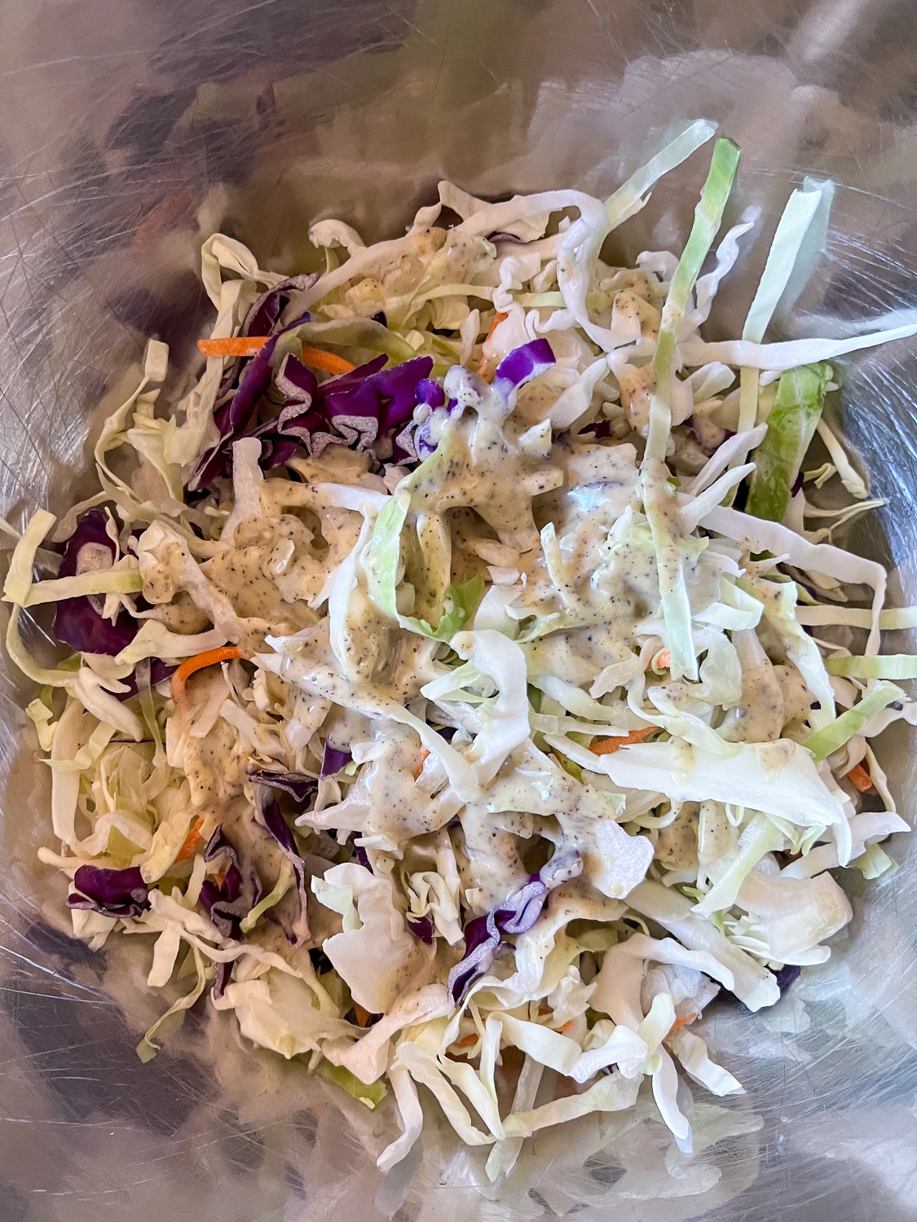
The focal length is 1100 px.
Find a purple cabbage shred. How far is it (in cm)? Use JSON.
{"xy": [509, 919], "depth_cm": 20.1}
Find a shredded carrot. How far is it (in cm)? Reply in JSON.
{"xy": [259, 342], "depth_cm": 21.6}
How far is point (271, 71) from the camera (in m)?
0.21
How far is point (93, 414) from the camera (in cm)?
21.6
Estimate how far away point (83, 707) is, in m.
0.21
